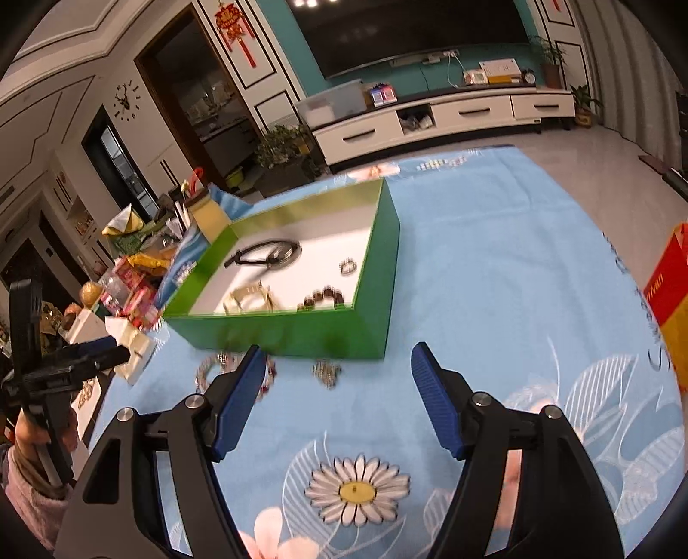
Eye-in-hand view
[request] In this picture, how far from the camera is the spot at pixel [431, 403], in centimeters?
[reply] The depth of the spot at pixel [431, 403] is 8.5 centimeters.
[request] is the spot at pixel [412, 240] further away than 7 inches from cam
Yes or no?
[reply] yes
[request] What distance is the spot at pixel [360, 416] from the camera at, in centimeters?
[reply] The camera sees the spot at pixel [360, 416] at a depth of 18.6 centimeters.
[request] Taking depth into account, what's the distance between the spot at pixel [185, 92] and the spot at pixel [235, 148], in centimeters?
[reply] Taking depth into account, the spot at pixel [185, 92] and the spot at pixel [235, 148] are 146.2 centimeters apart.
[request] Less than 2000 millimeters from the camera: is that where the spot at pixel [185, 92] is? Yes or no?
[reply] no
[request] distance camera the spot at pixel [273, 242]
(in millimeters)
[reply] The camera is separated from the spot at pixel [273, 242] by 382 millimeters.
